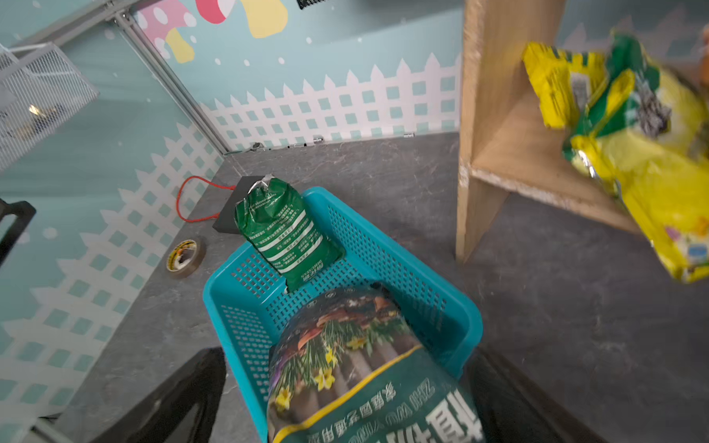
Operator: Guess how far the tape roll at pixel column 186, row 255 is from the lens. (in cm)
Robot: 63.1 cm.
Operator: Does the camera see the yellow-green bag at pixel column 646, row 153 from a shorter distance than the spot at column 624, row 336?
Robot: Yes.
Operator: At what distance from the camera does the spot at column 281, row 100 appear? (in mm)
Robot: 706 mm.
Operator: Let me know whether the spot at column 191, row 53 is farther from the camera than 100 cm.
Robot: No.
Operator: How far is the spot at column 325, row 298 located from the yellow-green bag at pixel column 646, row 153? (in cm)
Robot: 34.4 cm.
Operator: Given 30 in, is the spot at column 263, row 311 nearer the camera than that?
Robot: Yes.
